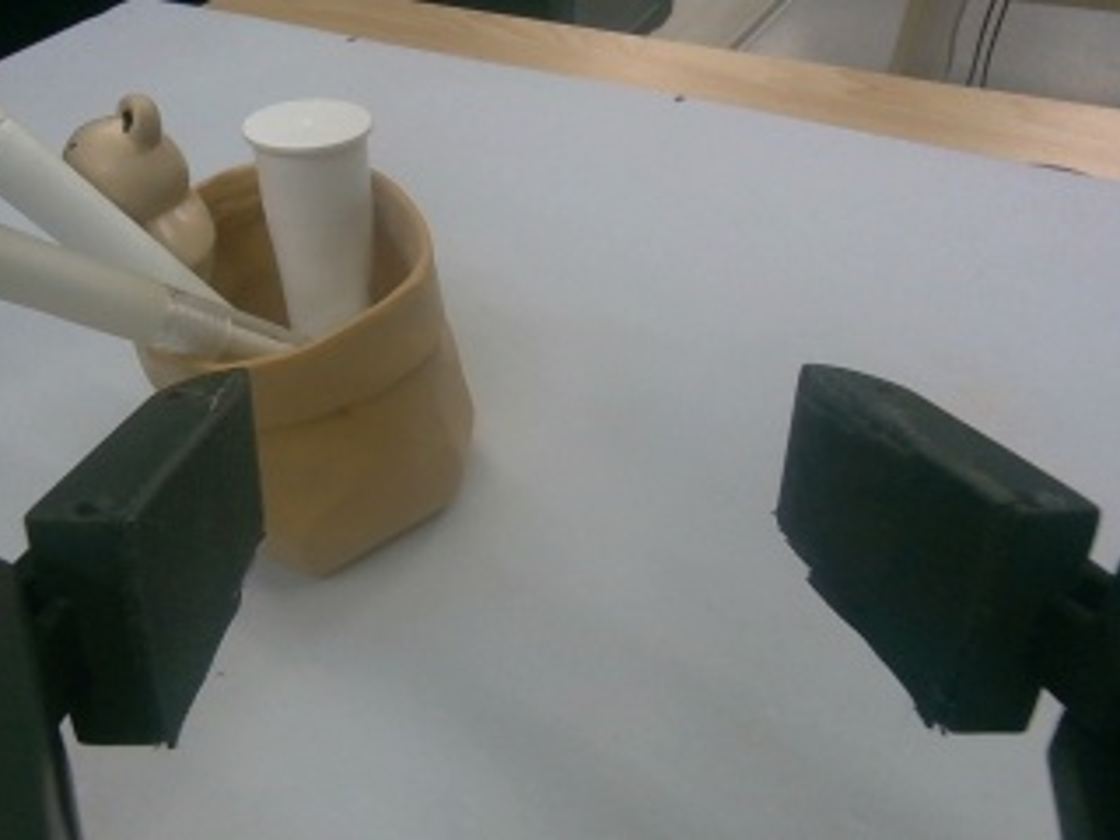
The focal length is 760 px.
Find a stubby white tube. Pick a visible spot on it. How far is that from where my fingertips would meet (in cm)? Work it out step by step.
Where the fingertips would meet: at (528, 464), depth: about 11.2 cm
Stubby white tube: at (313, 194), depth: about 16.0 cm
Ahead = object depth - fingertip depth = 16.0 - 11.2 = 4.8 cm
Right of the fingertips: about -4.1 cm
Down from the fingertips: about -5.4 cm
Distance = sqrt(ahead^2 + right^2 + down^2) = sqrt(4.8^2 + (-4.1)^2 + (-5.4)^2) = 8.3 cm
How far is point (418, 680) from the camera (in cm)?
17.6
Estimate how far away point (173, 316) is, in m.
0.136
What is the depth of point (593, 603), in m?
0.184
